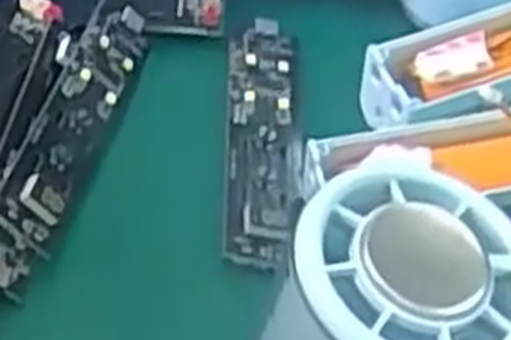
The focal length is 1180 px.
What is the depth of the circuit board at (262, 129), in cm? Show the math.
Opposite edges: (268, 18), (260, 269)
True size ≈ 7.6 cm
Size in the image = √((268 − 260)² + (269 − 18)²) = 251 px
Depth = focal length × true size ÷ size in the image = 1180 × 7.6 ÷ 251 = 35.7 cm
